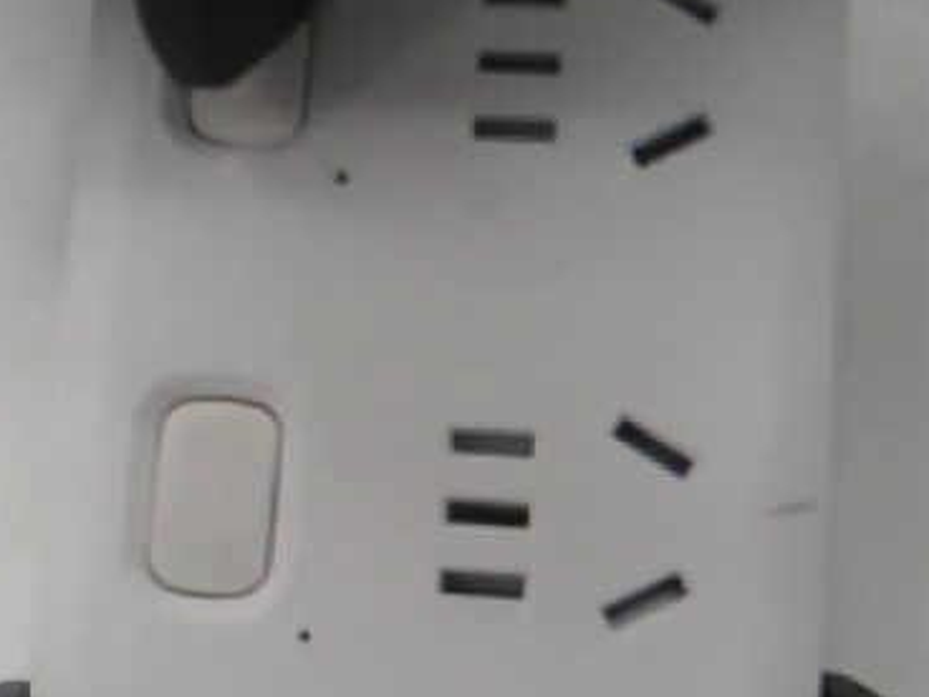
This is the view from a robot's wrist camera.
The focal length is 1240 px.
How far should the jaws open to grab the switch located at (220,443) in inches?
0.4
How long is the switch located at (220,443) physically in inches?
0.7
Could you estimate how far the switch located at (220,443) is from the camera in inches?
4.5
